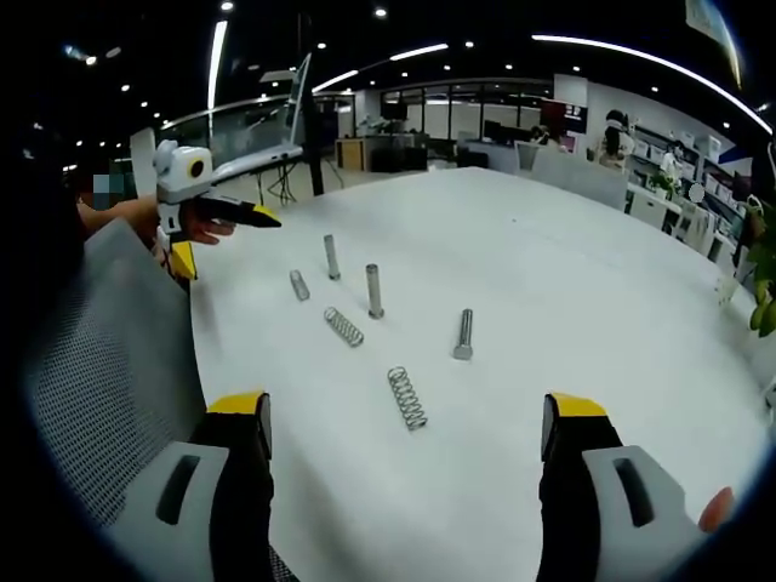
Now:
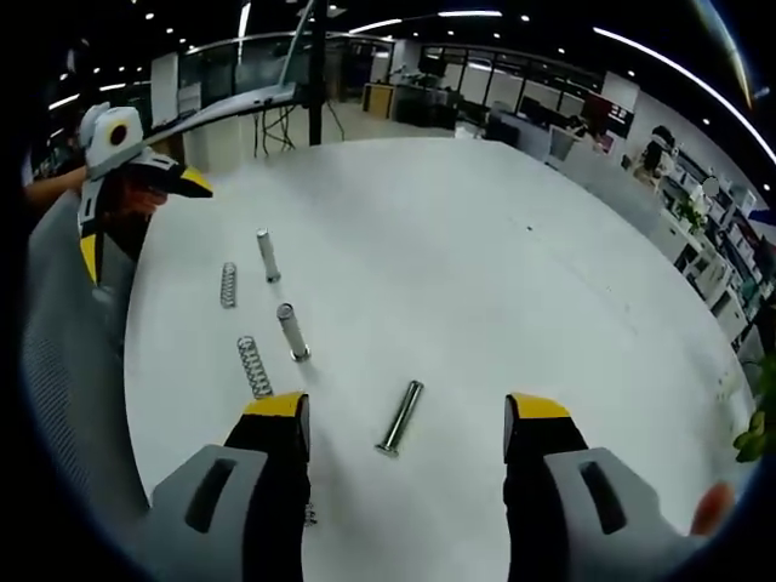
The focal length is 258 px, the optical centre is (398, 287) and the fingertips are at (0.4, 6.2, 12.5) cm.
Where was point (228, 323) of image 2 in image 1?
[306, 310]
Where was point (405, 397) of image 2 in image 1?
[463, 318]
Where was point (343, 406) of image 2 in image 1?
[417, 342]
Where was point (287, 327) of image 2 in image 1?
[373, 282]
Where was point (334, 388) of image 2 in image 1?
[407, 332]
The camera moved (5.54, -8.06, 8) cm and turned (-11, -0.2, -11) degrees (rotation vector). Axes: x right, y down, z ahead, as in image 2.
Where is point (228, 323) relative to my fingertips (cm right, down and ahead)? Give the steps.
Match in image 1: (306, 310)
Lens distortion: too large to triangulate
Depth by eye ≈ 19.6 cm
Right of the camera ≈ -15.4 cm
Down from the camera ≈ 3.2 cm
Offset = (right, down, depth) − fingertips = (-15.4, 3.2, 19.6) − (0.4, 6.2, 12.5) = (-15.8, -3.0, 7.1) cm
Between the fingers? no
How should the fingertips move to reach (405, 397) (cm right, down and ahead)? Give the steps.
Match in image 1: (463, 318)
Lens distortion: small
Corrected for the turn = (463, 318) rotated by (11, 0.2, 11) degrees = (461, 280)
Shift in y = 280 − 397 = -117 px
Pixels from centre = 280 − 287 = -7 px
Depth = (focal length × move down − pixels from centre × move ahead) / shift = (258 × (-8.06) − (-7) × 8) / (-117) = (-2079.48 − (-56)) / (-117) = -2023.48 / (-117) = 17.3 cm
Right of the camera ≈ 0.5 cm
Down from the camera ≈ 7.9 cm
Offset = (right, down, depth) − fingertips = (0.5, 7.9, 17.3) − (0.4, 6.2, 12.5) = (0.1, 1.7, 4.8) cm
Between the fingers? no
